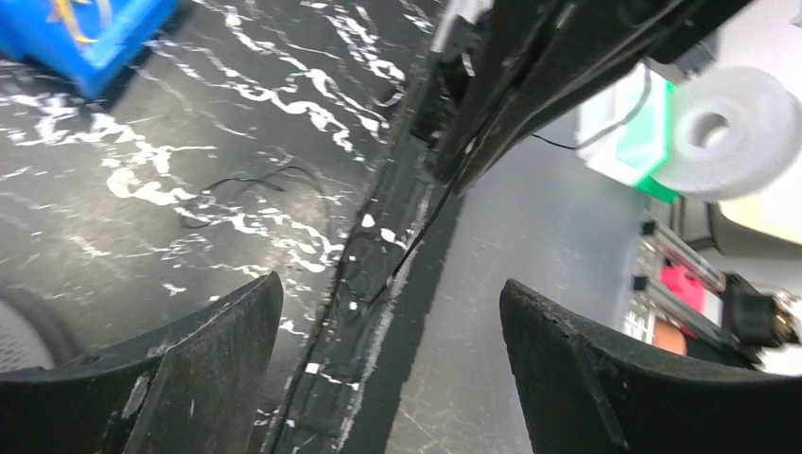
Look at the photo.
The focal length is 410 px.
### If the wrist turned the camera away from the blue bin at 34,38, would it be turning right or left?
right

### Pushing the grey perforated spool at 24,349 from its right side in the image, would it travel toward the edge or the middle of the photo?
the edge

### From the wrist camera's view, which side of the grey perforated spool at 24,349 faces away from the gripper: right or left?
left

